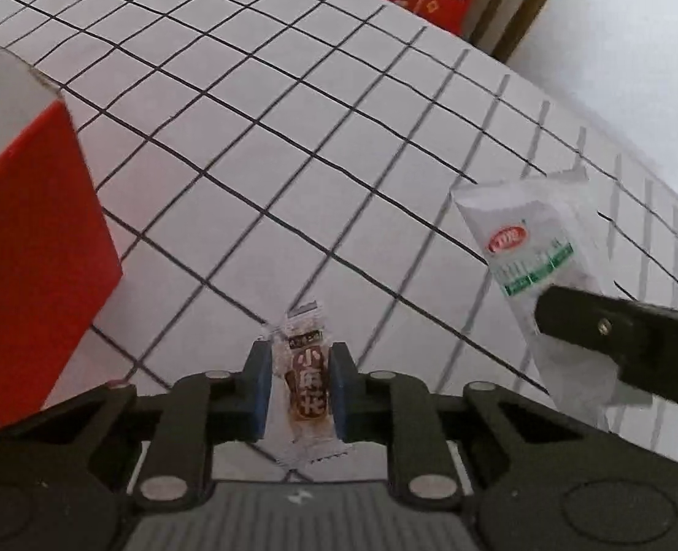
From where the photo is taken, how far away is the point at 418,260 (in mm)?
227

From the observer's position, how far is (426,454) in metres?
0.07

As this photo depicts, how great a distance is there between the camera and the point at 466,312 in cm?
22.1

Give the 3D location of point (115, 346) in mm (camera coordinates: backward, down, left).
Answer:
(-173, 31, 92)

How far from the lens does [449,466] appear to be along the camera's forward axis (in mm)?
68

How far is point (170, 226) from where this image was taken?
0.20 m

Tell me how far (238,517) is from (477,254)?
20.7 cm

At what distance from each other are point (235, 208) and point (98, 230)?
0.08 m

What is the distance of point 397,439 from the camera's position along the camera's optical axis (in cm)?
7.7

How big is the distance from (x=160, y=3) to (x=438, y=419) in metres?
0.32

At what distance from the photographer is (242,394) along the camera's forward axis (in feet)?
0.33

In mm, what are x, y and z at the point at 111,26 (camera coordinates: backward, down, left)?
(-250, -168, 152)

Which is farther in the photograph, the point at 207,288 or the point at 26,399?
the point at 207,288

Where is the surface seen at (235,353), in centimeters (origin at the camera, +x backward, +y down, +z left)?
(-18.6, 3.3, 4.3)

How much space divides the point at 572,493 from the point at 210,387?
0.243 ft

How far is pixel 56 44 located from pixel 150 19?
68 mm

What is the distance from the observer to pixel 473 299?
0.739 ft

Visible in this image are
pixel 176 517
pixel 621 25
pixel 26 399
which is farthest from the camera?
pixel 621 25

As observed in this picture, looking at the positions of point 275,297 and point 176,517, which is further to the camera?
point 275,297

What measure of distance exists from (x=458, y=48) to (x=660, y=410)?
298 millimetres

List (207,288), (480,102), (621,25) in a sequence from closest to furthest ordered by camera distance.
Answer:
(207,288) → (480,102) → (621,25)

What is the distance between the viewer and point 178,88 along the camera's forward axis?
239mm

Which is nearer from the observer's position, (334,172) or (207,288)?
(207,288)
